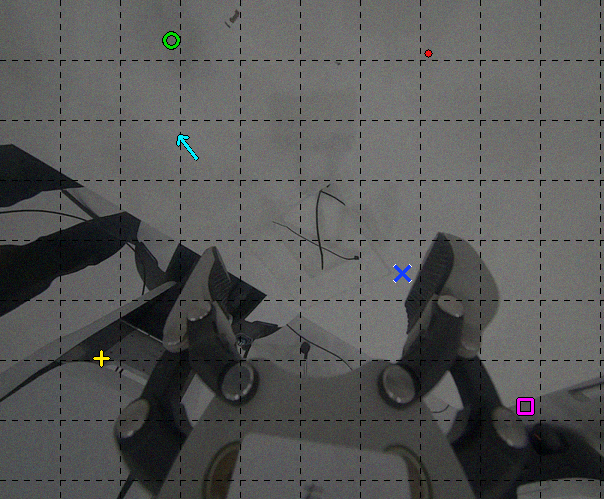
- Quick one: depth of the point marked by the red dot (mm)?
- 141 mm
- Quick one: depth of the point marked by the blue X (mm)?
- 222 mm
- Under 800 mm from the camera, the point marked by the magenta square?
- nope
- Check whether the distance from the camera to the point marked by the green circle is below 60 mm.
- nope
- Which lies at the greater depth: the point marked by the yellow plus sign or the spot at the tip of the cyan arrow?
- the point marked by the yellow plus sign
